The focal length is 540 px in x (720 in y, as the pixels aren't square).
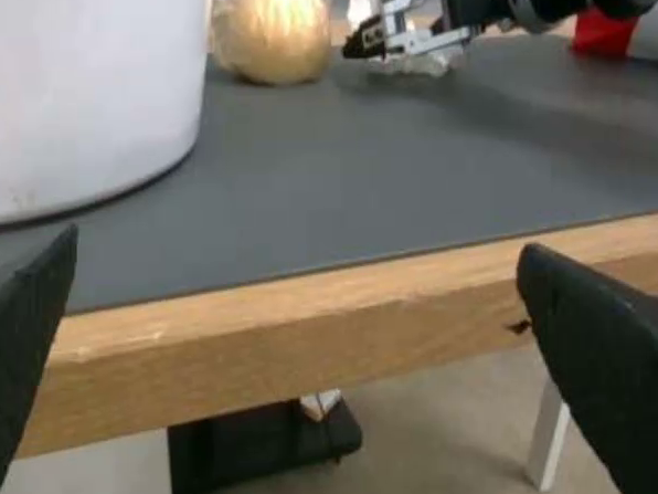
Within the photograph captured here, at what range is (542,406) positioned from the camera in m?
1.255

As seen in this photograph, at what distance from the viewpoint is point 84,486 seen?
0.948 metres

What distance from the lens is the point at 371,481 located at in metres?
1.223

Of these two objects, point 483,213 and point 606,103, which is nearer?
point 483,213

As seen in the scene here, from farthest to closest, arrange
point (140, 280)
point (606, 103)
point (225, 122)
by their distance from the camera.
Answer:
point (606, 103) → point (225, 122) → point (140, 280)

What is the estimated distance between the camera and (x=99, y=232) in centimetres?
18.5

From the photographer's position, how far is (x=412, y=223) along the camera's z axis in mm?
208

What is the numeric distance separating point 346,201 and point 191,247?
6.9cm

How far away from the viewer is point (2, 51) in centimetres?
15.6

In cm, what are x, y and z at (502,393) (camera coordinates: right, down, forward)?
(45.7, 29.5, 150.7)

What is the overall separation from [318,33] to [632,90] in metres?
0.225

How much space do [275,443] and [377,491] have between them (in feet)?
0.776

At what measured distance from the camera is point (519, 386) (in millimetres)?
1540

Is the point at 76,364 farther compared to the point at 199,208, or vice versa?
the point at 199,208

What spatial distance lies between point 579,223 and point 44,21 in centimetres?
19.8

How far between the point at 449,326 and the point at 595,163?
0.139 meters

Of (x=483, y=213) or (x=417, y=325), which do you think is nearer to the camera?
(x=417, y=325)

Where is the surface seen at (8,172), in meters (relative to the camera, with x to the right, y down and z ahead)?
(-0.110, -0.019, 0.170)

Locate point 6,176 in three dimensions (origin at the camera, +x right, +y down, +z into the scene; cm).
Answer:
(-11.0, -1.8, 17.0)

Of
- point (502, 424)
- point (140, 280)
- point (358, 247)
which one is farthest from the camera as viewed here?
point (502, 424)

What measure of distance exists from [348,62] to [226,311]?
1.125 ft

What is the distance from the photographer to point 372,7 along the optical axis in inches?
17.22

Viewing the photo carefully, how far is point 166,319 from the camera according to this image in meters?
0.149
